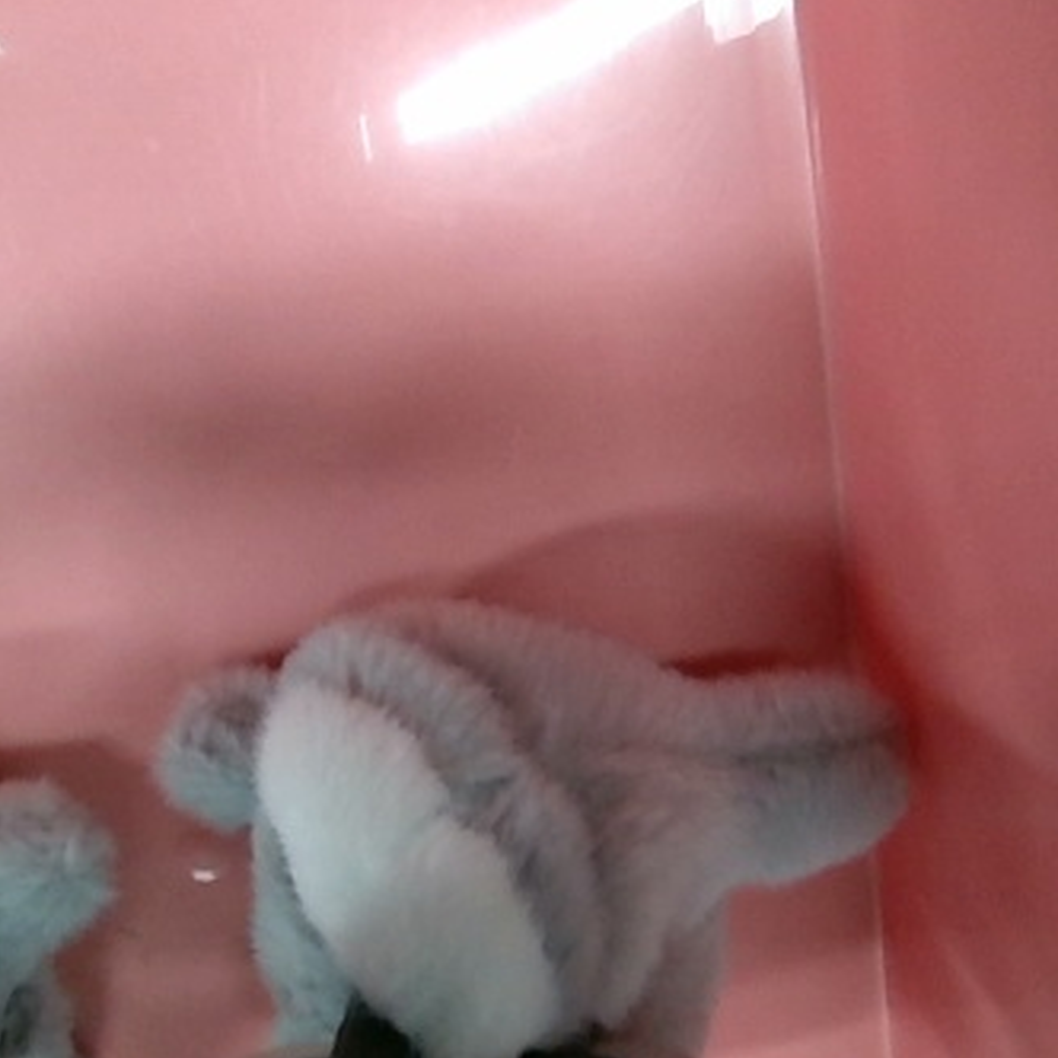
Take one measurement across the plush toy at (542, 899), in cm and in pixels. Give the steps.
True size ≈ 8.9 cm
Edge pixels: (277, 1019), (890, 743)
Apparent size = √((890 − 277)² + (1019 − 743)²) = 672 px
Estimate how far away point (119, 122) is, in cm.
17.1
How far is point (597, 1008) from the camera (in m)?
0.134
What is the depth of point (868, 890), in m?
0.205
